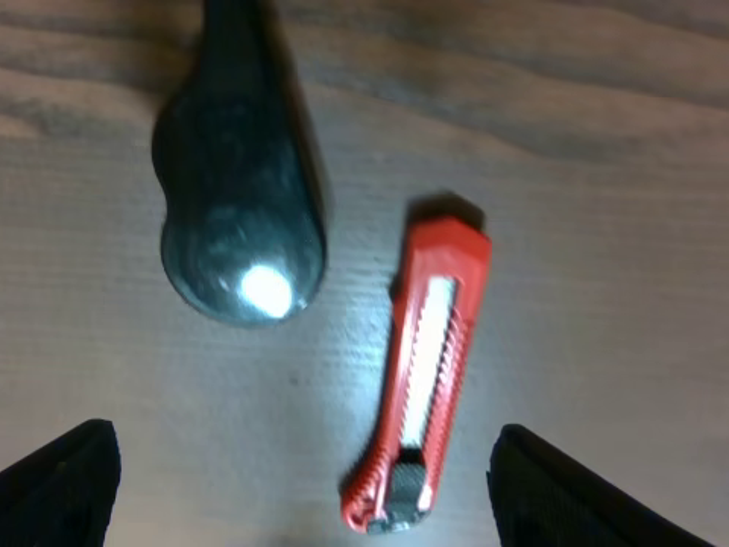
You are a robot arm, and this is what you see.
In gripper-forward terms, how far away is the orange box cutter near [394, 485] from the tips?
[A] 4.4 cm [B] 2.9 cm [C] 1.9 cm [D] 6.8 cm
D

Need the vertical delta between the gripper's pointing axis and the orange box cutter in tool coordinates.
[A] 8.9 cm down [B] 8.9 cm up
A

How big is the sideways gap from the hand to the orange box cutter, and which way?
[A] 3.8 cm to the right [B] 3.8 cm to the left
A

